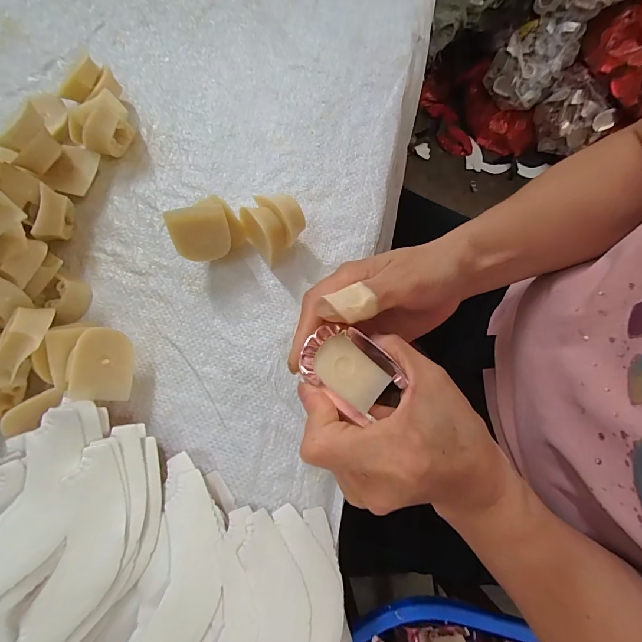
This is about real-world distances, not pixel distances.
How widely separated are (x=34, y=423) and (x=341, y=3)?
43.6 centimetres

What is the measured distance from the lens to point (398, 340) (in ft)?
0.62

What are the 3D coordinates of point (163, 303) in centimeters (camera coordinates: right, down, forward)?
(-12.4, -1.4, 27.5)

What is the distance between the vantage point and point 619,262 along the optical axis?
0.21 metres

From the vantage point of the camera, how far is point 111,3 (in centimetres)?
34.5

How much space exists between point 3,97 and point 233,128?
0.22m

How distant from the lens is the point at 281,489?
23.9 cm

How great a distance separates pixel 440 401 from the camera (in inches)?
6.92

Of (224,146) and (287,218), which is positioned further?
(224,146)

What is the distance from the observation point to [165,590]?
0.21 m

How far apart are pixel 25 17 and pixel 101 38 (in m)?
0.08

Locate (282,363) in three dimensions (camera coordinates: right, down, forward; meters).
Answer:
(-0.029, 0.032, 0.260)

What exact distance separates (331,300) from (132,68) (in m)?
0.33

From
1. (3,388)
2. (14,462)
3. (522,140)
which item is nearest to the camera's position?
(14,462)

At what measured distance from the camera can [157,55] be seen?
0.33 m

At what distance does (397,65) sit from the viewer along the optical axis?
0.32 m

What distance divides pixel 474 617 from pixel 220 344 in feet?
1.04

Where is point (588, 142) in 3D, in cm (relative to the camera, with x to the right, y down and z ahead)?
(73.7, -49.2, 96.4)

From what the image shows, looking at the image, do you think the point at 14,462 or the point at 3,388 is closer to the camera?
the point at 14,462

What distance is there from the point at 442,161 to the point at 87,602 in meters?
1.23

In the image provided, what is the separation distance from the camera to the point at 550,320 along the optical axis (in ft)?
0.83

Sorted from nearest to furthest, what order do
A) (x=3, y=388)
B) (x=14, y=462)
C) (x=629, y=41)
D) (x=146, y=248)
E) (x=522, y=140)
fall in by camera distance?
(x=14, y=462) < (x=3, y=388) < (x=146, y=248) < (x=629, y=41) < (x=522, y=140)
